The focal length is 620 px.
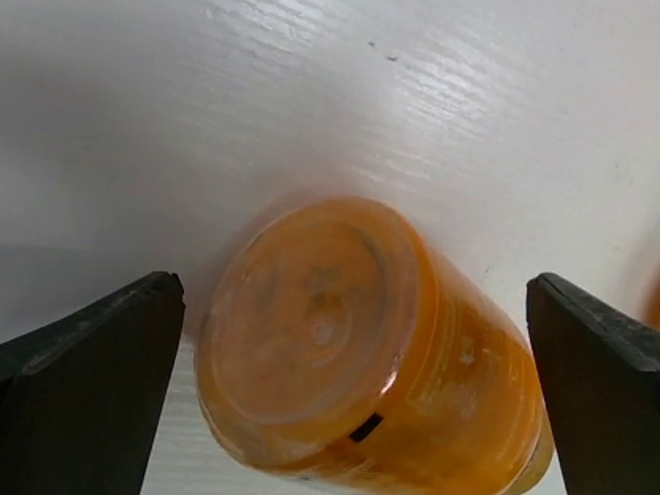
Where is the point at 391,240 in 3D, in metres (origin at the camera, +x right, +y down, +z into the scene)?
(0.013, -0.002, 0.128)

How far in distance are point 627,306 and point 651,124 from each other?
0.250 ft

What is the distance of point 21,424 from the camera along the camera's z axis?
89mm

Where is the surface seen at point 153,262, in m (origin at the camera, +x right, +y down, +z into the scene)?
(-0.043, 0.003, 0.155)

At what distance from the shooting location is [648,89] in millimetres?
206

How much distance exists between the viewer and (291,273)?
5.56 inches

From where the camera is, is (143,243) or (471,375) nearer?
(471,375)

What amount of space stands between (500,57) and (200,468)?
5.79 inches

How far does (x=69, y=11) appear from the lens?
127 millimetres

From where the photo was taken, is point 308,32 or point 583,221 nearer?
point 308,32

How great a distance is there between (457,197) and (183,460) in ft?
0.361

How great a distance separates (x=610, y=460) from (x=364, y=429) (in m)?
0.042

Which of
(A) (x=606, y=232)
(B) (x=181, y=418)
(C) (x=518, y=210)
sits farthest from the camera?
(A) (x=606, y=232)

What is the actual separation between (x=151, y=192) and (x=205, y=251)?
0.021 metres

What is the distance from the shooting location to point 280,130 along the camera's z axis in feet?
0.511

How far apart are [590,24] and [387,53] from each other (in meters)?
0.074

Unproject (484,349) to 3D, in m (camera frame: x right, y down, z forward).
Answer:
(0.033, 0.022, 0.133)

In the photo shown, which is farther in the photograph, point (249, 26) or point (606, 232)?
point (606, 232)

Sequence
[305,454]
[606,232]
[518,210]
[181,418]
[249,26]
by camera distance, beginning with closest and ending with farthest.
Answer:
[305,454], [249,26], [181,418], [518,210], [606,232]

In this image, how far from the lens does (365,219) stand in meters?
0.135

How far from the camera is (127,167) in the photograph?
0.472 ft

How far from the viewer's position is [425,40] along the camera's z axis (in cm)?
16.3

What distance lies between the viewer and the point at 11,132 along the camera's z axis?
132 mm
